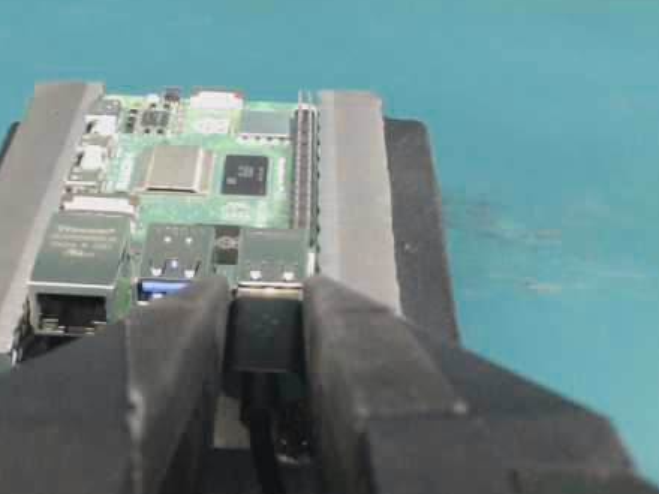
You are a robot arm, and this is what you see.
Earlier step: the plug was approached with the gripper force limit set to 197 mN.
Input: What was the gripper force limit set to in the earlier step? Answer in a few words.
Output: It was 197 mN.
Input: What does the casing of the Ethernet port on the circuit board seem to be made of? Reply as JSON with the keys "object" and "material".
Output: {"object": "Ethernet port casing", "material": "metal"}
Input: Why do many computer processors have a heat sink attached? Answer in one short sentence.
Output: A heat sink draws heat away from the processor so it doesn't overheat.
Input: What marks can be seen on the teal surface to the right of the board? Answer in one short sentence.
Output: The teal surface has some scuffs and scratches on it.
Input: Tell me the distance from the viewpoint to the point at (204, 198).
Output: 17.9 centimeters
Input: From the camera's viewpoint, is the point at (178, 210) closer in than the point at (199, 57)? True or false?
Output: True
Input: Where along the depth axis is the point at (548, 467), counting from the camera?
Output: 8.1 centimeters
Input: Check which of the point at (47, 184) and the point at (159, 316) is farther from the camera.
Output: The point at (47, 184)
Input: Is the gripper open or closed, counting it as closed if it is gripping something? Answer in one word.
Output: Closed
